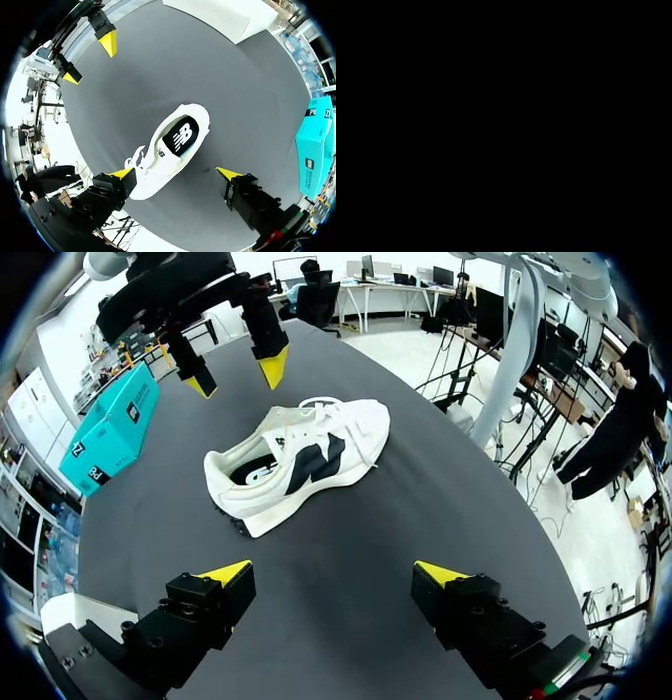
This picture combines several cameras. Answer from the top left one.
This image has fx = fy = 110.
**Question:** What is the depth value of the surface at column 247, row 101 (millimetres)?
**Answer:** 246 millimeters

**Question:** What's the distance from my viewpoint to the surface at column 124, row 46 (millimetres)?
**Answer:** 269 millimeters

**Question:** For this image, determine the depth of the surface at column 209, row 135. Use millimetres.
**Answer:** 262 millimeters

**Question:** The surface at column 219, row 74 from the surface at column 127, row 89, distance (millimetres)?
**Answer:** 254 millimeters

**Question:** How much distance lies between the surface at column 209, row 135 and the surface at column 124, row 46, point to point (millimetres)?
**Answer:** 396 millimeters

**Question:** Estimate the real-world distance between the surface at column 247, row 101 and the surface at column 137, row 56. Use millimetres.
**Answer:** 344 millimeters

